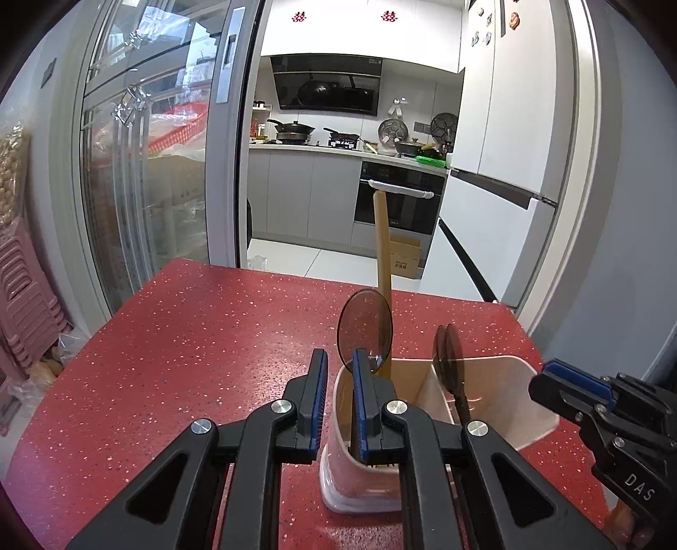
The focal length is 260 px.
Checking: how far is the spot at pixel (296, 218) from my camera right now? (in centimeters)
196.7 centimeters

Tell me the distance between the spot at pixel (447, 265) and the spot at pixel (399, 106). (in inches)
65.0 inches

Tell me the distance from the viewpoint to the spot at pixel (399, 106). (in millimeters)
1807 millimeters

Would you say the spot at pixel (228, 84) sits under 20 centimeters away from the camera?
No

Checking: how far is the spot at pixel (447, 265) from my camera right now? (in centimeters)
105.7 centimeters

